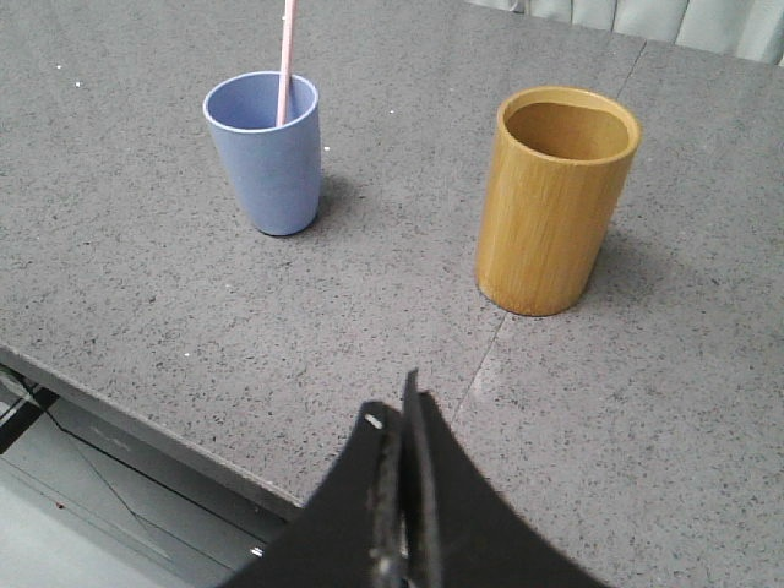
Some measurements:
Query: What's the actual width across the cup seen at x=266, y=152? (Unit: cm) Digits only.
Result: 7.1
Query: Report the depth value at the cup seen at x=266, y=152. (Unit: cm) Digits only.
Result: 40.5
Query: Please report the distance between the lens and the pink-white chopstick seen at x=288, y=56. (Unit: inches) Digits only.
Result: 17.0
